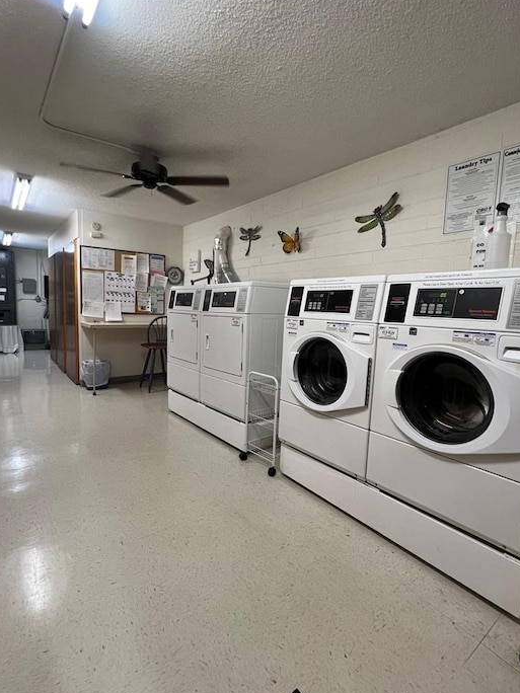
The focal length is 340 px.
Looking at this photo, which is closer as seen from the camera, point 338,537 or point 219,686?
point 219,686

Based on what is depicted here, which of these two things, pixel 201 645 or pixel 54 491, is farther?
pixel 54 491

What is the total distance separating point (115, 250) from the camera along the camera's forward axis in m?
4.46

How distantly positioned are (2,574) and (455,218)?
124 inches

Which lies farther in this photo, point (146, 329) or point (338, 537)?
point (146, 329)

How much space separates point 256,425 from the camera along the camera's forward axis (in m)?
2.77

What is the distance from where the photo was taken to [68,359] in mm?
5038

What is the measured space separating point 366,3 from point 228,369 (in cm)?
227

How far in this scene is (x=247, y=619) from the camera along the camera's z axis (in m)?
1.34

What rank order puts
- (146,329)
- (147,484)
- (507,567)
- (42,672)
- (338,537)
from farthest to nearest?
(146,329), (147,484), (338,537), (507,567), (42,672)

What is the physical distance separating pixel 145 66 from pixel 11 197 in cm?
328

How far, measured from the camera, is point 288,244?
3272mm

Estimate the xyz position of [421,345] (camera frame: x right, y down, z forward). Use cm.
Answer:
(77, 0, 168)

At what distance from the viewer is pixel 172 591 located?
56.2 inches

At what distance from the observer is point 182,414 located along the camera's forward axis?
138 inches

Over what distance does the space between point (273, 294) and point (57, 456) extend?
216cm

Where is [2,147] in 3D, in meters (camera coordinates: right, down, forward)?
(-2.09, -1.61, 2.59)

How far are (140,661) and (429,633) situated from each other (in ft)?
3.54

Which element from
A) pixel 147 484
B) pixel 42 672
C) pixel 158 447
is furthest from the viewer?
pixel 158 447

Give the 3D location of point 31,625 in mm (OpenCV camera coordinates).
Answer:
(-864, 1053, 1222)

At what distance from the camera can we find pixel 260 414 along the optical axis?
2809mm

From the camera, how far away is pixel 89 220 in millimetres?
4244

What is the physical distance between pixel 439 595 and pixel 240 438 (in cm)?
159
